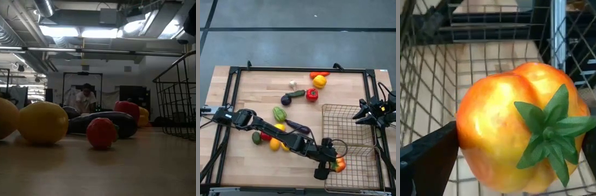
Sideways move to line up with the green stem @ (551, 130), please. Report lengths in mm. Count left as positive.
-11
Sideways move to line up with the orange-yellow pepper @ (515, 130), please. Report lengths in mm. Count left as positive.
+6
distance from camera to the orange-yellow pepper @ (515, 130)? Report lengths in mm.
82
